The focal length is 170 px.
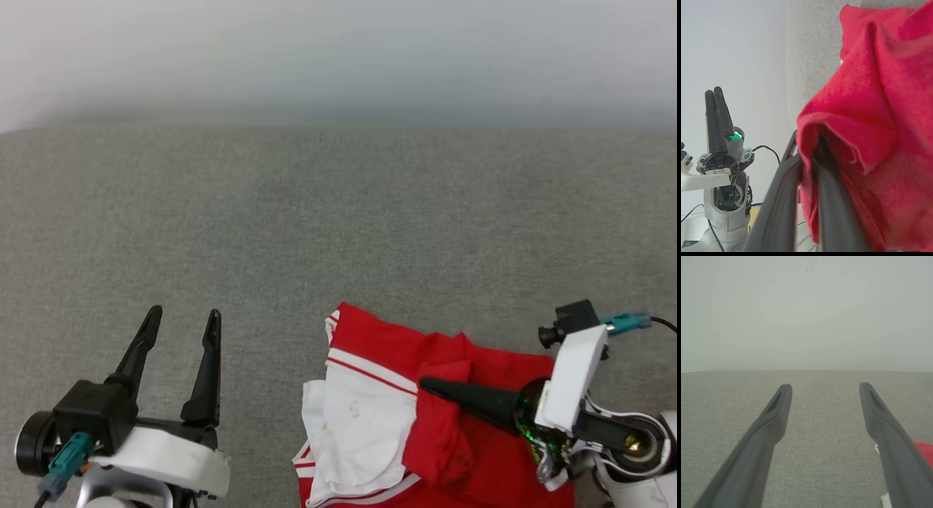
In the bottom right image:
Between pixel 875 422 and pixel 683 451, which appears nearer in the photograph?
pixel 875 422

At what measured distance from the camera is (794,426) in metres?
0.30

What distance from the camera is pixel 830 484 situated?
21.7 centimetres

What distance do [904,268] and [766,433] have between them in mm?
657

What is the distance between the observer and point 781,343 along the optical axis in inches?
25.11

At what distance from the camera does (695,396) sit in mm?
386

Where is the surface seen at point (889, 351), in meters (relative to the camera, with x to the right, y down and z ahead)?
(0.328, -0.122, 0.640)

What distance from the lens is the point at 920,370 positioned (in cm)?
68.2

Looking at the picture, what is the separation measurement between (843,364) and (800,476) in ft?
1.68

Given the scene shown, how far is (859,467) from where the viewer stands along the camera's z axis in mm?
231

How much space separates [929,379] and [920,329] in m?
0.27

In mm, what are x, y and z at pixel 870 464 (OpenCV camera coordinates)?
(89, 116, 233)

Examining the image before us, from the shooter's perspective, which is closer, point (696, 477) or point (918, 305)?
point (696, 477)

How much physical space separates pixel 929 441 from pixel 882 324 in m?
0.46

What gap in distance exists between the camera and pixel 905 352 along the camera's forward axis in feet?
2.10

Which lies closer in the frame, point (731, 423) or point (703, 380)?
point (731, 423)

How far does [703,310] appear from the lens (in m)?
0.59

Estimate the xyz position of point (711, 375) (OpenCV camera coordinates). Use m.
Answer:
(-0.245, -0.019, 0.479)

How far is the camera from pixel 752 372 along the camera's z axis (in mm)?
493

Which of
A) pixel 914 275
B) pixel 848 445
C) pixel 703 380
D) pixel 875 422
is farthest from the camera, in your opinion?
pixel 914 275

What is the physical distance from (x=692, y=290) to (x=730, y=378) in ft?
1.10

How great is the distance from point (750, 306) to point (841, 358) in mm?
363

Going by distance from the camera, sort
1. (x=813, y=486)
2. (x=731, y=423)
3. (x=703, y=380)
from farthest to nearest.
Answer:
1. (x=703, y=380)
2. (x=731, y=423)
3. (x=813, y=486)
